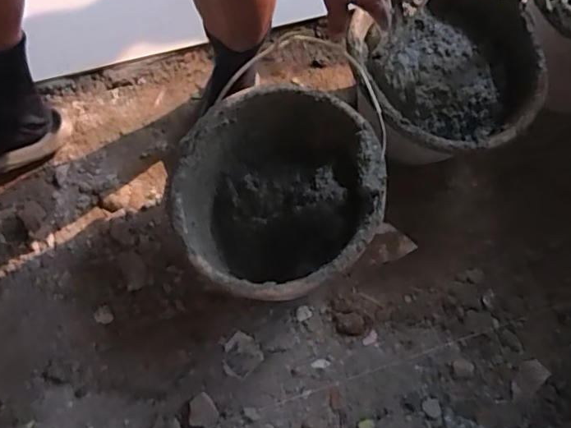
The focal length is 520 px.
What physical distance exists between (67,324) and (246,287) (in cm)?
31.1

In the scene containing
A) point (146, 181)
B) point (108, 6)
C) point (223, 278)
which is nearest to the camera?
point (223, 278)

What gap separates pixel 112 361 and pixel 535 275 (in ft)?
2.155

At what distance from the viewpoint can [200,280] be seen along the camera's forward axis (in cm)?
77.8

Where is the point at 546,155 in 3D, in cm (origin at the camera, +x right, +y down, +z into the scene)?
(43.3, -9.7, 89.4)

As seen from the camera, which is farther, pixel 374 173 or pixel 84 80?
pixel 84 80

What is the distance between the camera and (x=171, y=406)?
27.76 inches

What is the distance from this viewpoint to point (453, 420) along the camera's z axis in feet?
2.437

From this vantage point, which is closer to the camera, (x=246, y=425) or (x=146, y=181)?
(x=246, y=425)

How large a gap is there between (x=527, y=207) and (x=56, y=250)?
748mm

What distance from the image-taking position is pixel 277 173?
29.57 inches

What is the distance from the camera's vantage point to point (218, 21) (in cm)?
62.1

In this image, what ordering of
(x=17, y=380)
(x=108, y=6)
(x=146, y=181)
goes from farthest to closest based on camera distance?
1. (x=108, y=6)
2. (x=146, y=181)
3. (x=17, y=380)

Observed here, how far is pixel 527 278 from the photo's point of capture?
0.845 metres

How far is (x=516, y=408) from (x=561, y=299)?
0.193 m

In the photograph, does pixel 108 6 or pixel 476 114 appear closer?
pixel 476 114

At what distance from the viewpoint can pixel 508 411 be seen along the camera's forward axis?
0.751 meters

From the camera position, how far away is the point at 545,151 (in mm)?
893

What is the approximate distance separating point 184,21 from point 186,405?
69.8cm

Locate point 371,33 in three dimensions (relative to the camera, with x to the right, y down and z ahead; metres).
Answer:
(0.130, -0.275, 0.797)

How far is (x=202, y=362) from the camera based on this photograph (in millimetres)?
731

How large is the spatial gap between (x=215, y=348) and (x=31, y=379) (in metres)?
0.256

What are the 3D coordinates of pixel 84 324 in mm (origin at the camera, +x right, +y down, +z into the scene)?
(-289, 158, 732)
